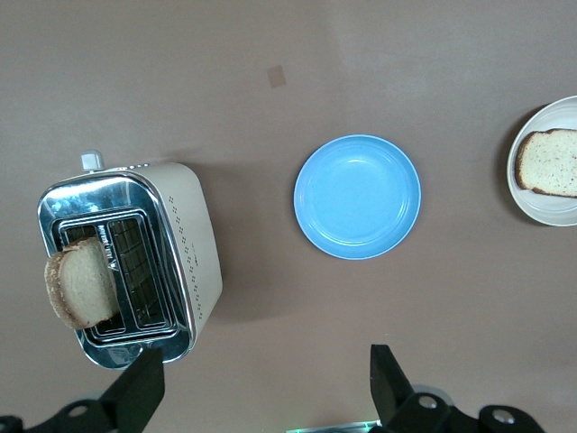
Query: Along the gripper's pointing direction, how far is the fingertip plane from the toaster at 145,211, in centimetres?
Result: About 23.8 centimetres
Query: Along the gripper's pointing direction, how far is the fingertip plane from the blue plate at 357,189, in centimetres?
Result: About 40.5 centimetres
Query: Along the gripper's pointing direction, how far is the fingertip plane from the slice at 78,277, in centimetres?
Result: About 22.6 centimetres
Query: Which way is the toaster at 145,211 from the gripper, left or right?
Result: Left
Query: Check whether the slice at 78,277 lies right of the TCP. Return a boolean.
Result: False
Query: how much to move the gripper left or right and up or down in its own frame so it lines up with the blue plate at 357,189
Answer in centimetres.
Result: Right 11.6 centimetres and up 7.6 centimetres
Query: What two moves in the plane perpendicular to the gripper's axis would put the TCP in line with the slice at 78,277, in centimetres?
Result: Left 23.0 centimetres and down 2.2 centimetres
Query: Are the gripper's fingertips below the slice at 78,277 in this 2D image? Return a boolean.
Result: True
